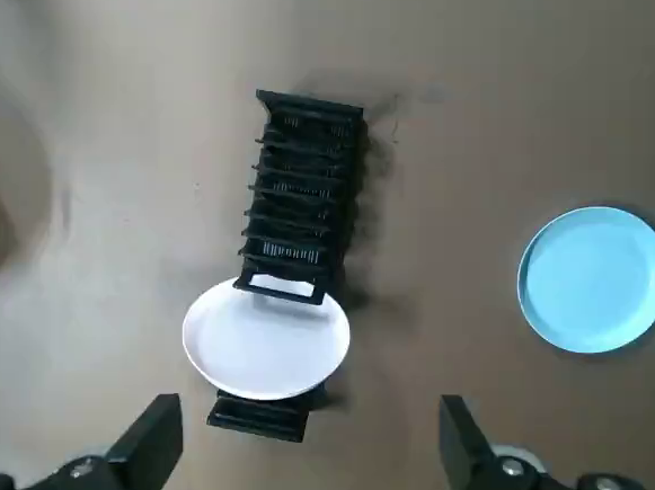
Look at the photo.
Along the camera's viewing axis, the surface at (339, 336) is 0.501 m out.
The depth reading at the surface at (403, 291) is 0.564 m.
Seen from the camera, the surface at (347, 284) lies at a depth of 0.569 m.
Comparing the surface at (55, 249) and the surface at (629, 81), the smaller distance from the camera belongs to the surface at (629, 81).
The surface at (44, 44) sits 0.560 m from the camera.
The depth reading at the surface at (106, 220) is 0.584 m.
